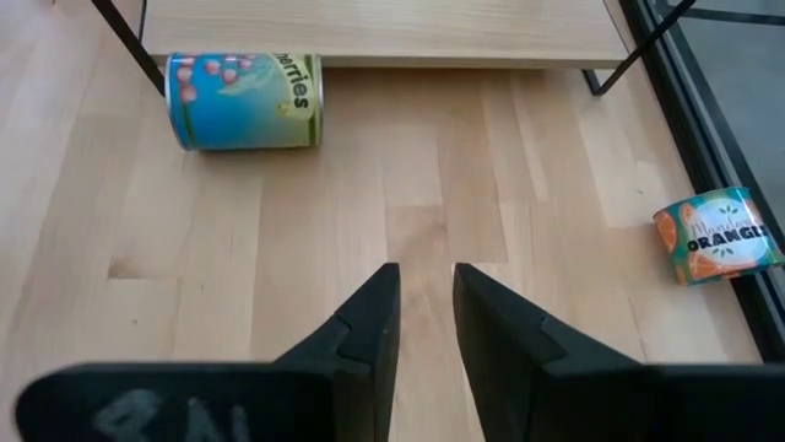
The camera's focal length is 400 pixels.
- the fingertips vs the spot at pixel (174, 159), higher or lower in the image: Lower.
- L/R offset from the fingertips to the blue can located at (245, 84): Left 4.3 in.
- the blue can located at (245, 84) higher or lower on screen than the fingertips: Higher.
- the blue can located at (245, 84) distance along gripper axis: 7.1 in.
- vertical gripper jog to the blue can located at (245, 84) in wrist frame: Up 1.9 in.
